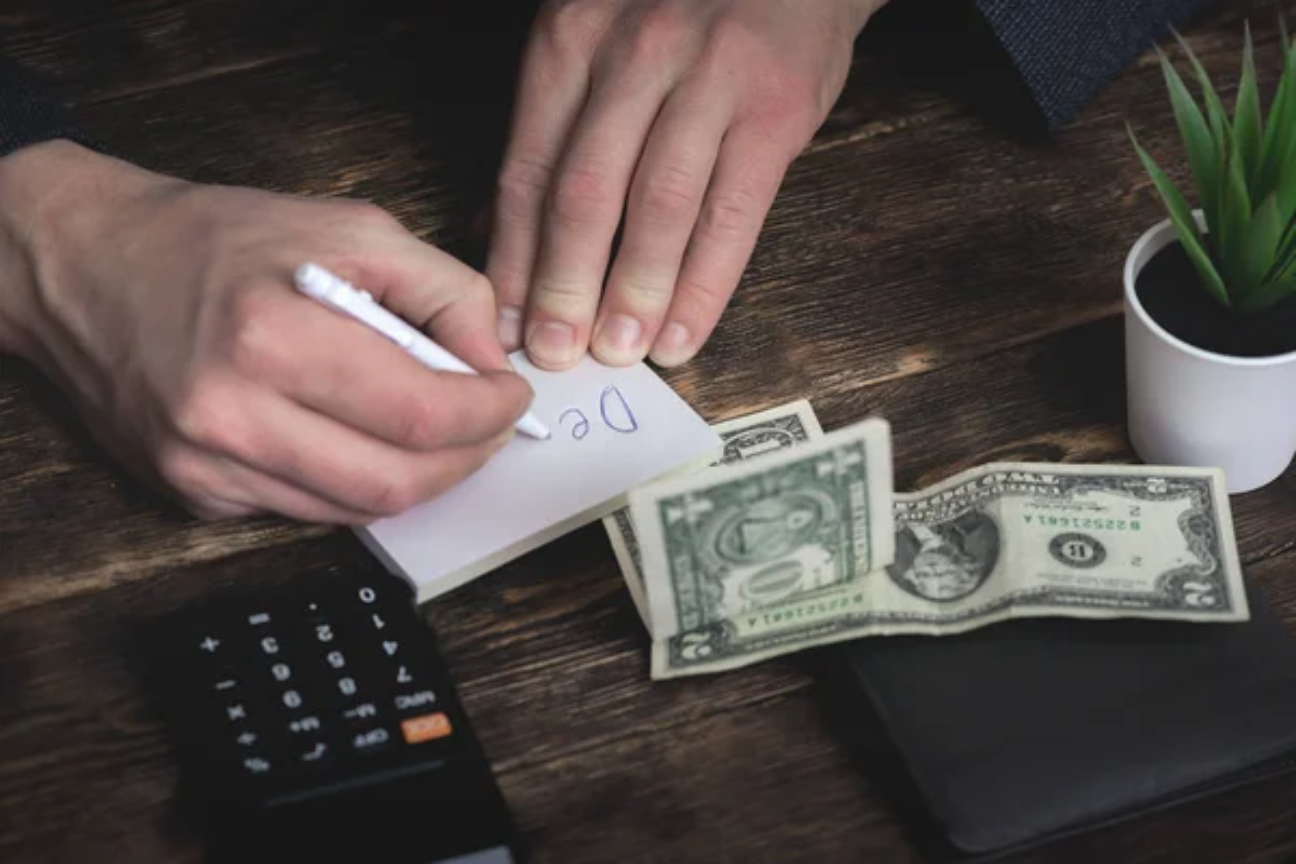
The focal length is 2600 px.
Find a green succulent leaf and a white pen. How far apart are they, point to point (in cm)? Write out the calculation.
Green succulent leaf: at (1195, 141), depth ≈ 67.4 cm
White pen: at (392, 329), depth ≈ 67.4 cm
Difference in the image plane ≈ 21.4 cm
Depth difference = 67.4 − 67.4 = 0.0 cm
Straight-line distance = √(difference in the image plane² + depth difference²) = √(21.4² + 0.0²) = 21.4 cm
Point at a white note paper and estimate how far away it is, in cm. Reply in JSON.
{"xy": [547, 474], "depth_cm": 70.2}
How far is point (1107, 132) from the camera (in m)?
0.81
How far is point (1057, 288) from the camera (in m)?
0.76
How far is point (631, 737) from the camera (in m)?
0.66
